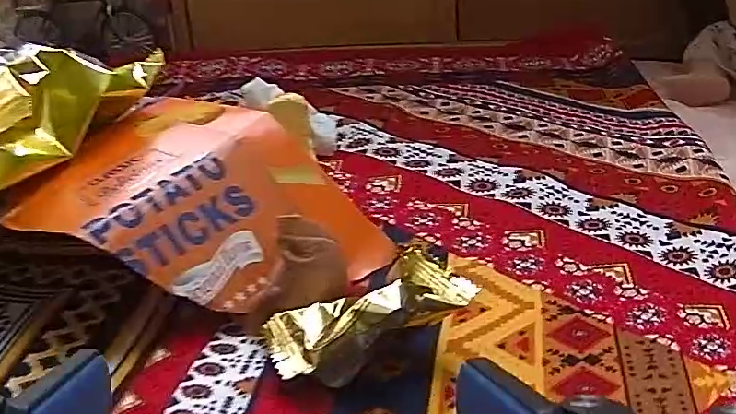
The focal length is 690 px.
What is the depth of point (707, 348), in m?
0.20
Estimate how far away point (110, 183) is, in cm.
27.6
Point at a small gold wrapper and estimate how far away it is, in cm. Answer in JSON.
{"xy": [331, 339], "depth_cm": 21.5}
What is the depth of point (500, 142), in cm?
37.8
